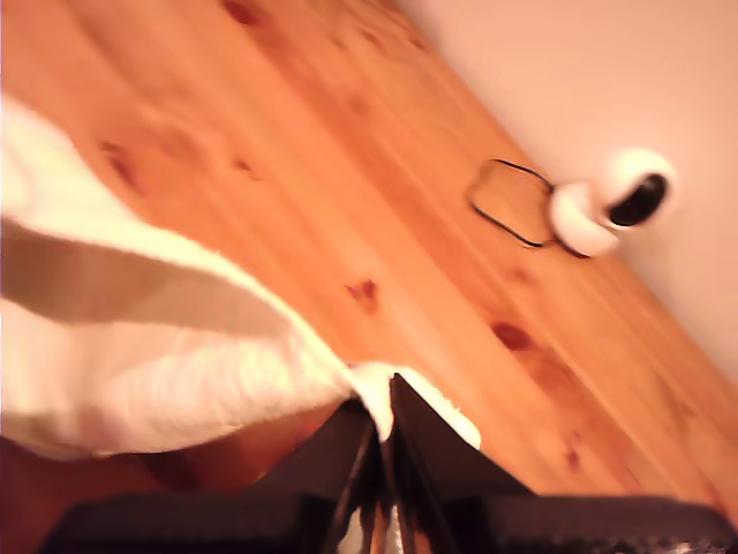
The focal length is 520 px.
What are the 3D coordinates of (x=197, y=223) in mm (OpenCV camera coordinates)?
(-136, -41, 401)

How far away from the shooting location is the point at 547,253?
1.849 feet

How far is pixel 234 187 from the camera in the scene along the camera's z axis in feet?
1.416

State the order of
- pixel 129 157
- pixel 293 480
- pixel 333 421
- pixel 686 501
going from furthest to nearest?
pixel 686 501, pixel 129 157, pixel 333 421, pixel 293 480

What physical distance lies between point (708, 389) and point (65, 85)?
0.676 meters

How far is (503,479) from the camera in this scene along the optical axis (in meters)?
0.082

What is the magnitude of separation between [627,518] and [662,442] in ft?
1.732

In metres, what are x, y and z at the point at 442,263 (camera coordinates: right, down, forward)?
(0.062, -0.012, 0.490)

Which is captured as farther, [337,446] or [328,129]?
[328,129]

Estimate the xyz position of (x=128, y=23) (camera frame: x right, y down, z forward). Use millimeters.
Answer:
(-218, -224, 466)

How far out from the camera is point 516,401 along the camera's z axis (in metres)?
0.450

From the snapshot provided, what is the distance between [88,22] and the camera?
1.466 feet

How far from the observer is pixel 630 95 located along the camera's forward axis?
532 millimetres

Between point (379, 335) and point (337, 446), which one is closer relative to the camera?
point (337, 446)

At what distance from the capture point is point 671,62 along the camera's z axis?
49.4 cm

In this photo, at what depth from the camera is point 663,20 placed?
0.481 metres

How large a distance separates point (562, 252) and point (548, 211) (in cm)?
5.1

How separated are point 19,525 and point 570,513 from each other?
1.030 feet

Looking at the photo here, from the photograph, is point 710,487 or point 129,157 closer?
point 129,157

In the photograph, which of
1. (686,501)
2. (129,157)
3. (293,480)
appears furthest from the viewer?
(686,501)

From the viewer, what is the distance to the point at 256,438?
13.55 inches

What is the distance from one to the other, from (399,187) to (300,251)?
5.43 inches

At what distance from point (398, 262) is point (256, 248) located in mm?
127
